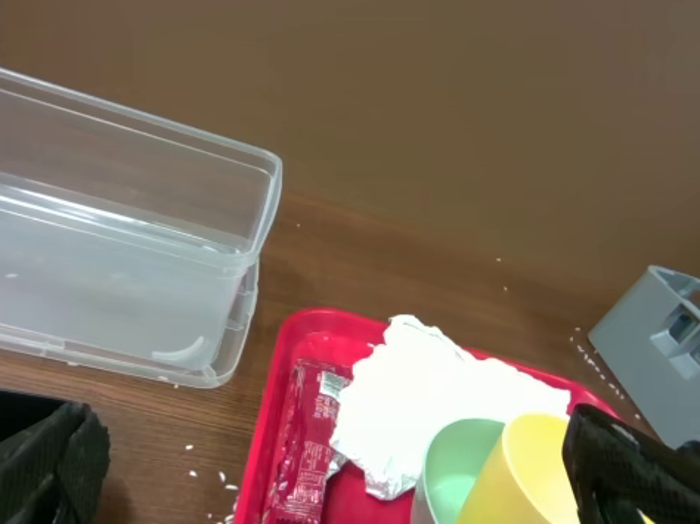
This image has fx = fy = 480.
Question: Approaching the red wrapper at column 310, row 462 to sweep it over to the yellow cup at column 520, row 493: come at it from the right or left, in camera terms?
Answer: left

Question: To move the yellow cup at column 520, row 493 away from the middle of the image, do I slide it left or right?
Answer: right

